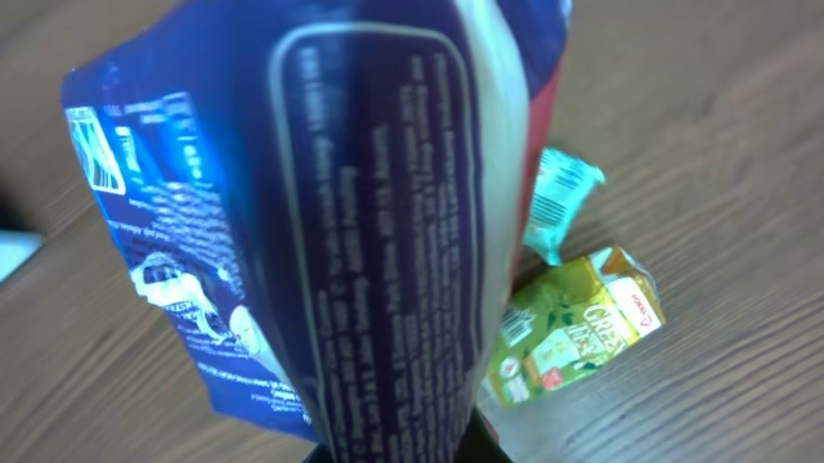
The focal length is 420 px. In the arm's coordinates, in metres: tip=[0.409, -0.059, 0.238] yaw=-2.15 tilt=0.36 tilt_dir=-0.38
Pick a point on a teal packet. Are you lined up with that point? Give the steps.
Teal packet: pixel (568, 180)
Where the gripper would land: (432, 251)
Gap right in the image ≈ 0.100 m
Gap up in the image ≈ 0.056 m
Image right, in the arm's axes = (cos(yaw), sin(yaw)) = (cos(-2.15), sin(-2.15)) = (-0.547, -0.837)
Image up, in the arm's axes = (-sin(yaw), cos(yaw)) = (0.837, -0.547)
Move = gap right × image right + gap up × image up = 0.100 × (-0.547, -0.837) + 0.056 × (0.837, -0.547) = (-0.008, -0.114) m
New position = tip + move = (0.409, -0.059) + (-0.008, -0.114) = (0.401, -0.173) m
Distance to move = √((-0.008)² + (-0.114)²) = 0.114 m
Lined up (within 0.02 m)? 0.114 ≥ 0.02, so no
